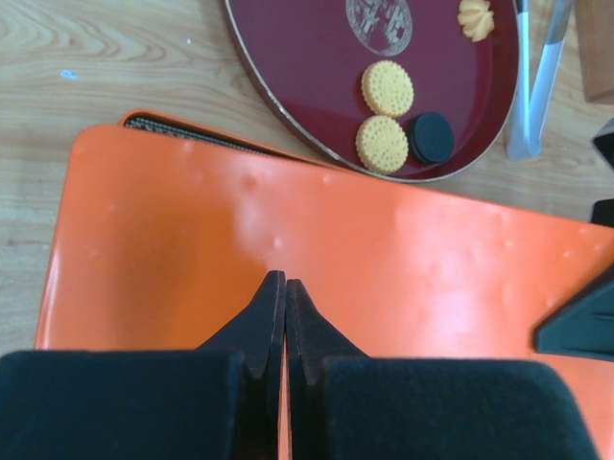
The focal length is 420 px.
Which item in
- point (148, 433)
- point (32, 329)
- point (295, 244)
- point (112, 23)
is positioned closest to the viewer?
point (148, 433)

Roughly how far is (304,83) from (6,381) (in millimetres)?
318

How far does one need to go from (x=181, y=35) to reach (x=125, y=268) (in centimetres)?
20.0

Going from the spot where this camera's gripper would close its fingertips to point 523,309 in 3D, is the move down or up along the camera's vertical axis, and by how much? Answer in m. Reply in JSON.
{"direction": "down", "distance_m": 0.024}

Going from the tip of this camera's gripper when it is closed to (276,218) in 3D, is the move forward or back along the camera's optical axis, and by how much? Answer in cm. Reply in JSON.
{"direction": "forward", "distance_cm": 3.0}

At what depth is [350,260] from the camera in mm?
193

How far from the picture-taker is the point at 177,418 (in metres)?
0.030

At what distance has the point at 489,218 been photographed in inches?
8.79

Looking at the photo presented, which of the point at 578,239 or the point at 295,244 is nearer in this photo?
the point at 295,244

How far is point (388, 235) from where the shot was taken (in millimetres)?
202

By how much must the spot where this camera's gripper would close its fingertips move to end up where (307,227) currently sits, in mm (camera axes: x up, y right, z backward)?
(21, 8, -35)

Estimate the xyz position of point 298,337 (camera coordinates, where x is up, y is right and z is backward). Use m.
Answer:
(-0.023, -0.002, -0.088)

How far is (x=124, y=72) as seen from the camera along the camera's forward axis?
10.37 inches

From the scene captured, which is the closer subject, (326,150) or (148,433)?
(148,433)

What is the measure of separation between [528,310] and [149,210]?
205 millimetres

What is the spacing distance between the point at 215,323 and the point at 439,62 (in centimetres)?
33.8

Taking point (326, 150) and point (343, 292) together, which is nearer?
point (343, 292)

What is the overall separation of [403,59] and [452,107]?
0.220ft

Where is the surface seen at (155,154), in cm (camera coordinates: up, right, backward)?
(2.9, -5.8, -15.7)

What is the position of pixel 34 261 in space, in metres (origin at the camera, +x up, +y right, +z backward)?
(-0.018, -0.159, -0.232)

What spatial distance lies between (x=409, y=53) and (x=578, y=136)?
26.1cm

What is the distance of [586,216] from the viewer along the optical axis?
0.491 meters

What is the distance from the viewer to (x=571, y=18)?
0.505 meters

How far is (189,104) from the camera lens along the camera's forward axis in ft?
0.925

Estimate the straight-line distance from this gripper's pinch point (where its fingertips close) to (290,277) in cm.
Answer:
3.2

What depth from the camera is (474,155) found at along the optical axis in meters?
0.377

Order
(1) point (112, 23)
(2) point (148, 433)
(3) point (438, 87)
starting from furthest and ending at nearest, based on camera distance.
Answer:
1. (3) point (438, 87)
2. (1) point (112, 23)
3. (2) point (148, 433)
